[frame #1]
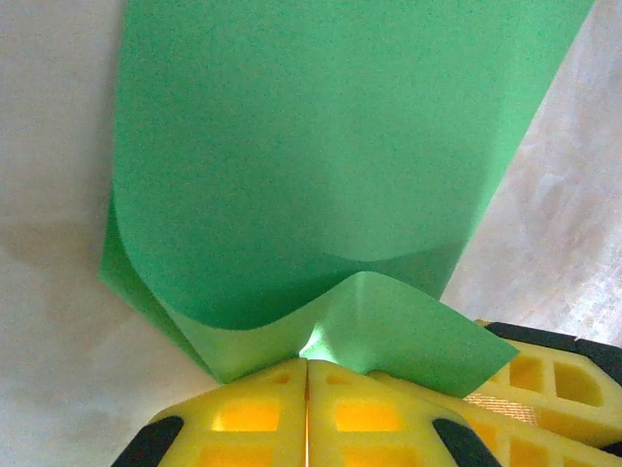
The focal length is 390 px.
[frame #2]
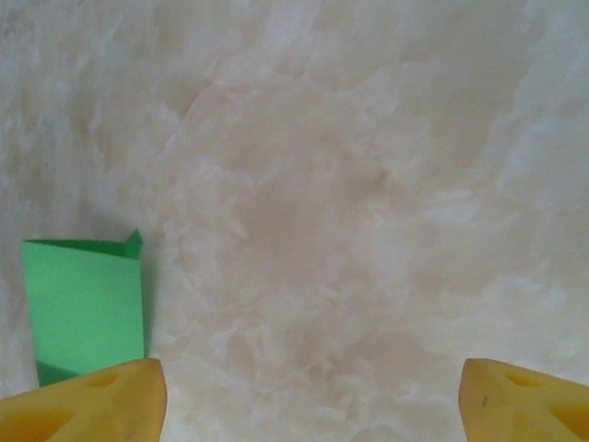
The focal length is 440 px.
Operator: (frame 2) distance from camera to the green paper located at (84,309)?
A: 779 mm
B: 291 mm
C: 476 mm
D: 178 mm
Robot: B
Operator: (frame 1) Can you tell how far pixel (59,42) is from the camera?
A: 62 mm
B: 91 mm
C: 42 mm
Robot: C
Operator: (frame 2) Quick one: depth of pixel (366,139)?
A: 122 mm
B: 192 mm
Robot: B
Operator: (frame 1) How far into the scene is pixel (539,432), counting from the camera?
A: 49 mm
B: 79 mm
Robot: B
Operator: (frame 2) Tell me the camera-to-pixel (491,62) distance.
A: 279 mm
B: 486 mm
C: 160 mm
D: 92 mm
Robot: C
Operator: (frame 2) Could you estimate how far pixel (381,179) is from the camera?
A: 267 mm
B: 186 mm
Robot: B
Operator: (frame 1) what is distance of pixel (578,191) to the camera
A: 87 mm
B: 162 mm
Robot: B
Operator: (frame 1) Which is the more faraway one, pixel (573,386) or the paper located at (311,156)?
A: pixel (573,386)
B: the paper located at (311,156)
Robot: A
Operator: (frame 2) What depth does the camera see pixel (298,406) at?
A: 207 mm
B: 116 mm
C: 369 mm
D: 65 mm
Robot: A
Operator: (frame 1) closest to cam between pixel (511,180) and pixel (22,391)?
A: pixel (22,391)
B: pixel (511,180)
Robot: A
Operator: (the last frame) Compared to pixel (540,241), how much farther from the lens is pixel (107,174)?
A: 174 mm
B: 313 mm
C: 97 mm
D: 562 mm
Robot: A
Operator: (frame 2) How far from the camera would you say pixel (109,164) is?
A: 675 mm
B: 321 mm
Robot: B
